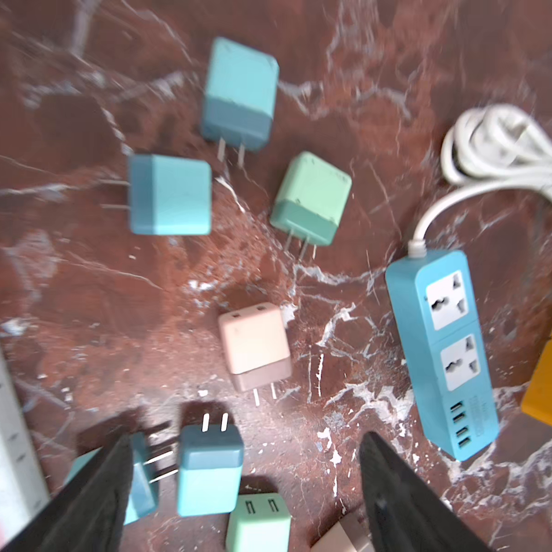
What distance along the pointing axis separates the jaws from the teal plug at (210, 470)?
Answer:
Something like 6.2 cm.
Which horizontal and vertical shift centers the end effector on the teal plug at (210, 470)?
Answer:
Shift it 2.3 cm left and 10.7 cm down.
